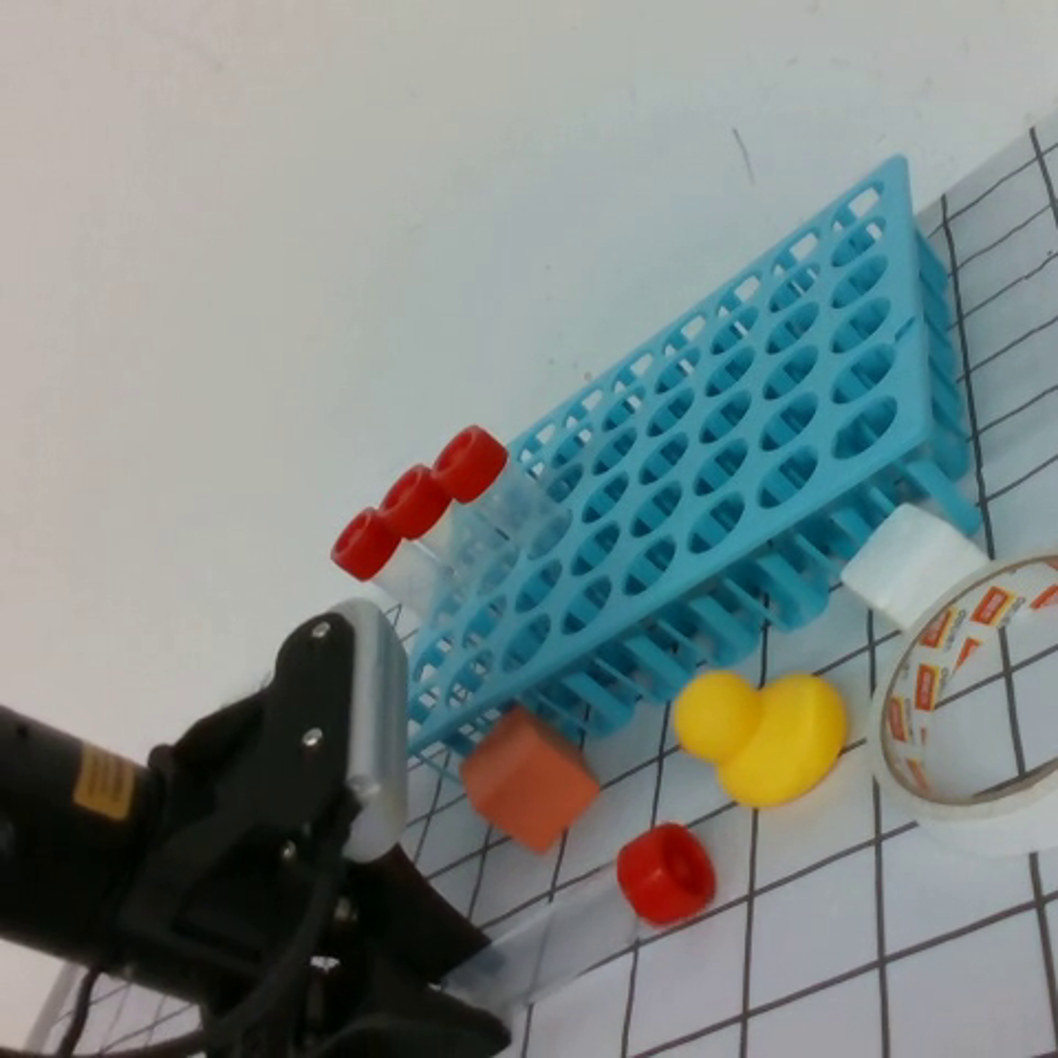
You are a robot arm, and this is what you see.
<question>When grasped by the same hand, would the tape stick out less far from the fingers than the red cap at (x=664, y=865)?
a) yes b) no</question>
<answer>b</answer>
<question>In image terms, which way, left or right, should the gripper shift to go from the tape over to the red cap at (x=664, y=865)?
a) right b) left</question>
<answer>b</answer>
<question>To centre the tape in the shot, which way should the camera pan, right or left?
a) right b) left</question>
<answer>a</answer>
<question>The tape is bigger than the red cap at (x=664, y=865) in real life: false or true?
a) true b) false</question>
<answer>a</answer>
